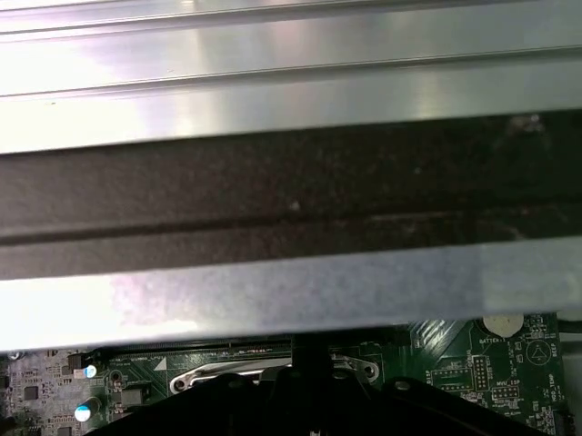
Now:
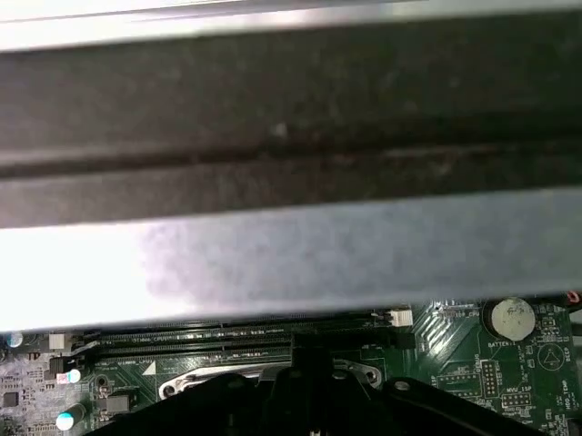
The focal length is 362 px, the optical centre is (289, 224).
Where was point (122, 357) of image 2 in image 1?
[134, 353]
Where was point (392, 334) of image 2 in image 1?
[389, 332]
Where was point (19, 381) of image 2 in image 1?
[38, 375]
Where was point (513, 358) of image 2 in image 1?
[503, 353]
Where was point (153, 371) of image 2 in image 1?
[164, 367]
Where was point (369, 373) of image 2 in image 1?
[367, 368]
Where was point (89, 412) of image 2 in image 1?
[104, 405]
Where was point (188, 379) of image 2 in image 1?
[197, 374]
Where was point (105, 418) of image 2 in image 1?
[120, 410]
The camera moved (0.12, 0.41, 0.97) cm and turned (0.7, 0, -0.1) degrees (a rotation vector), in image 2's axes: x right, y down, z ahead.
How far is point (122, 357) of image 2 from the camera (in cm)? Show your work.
Same point in image 1: (134, 353)
Lens distortion: small
With the camera's turn undone = (134, 353) rotated by (-0.7, 0, 0.1) degrees = (133, 358)
Disparity in x = 133 − 122 = 11 px
Pixels from centre = 133 − 289 = -156 px
Depth = (focal length × move right − pixels from centre × move ahead) ÷ disparity = (362 × 0.12 − (-156) × 0.97) ÷ 11 = (43.44 − (-151.32)) ÷ 11 = 194.76 ÷ 11 = 17.7 cm
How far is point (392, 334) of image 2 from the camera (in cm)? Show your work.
Same point in image 1: (389, 332)
Lens distortion: small
With the camera's turn undone = (389, 332) rotated by (-0.7, 0, 0.1) degrees = (389, 337)
Disparity in x = 389 − 392 = -3 px, too small to triangulate
Depth by eye ≈ 15.5 cm
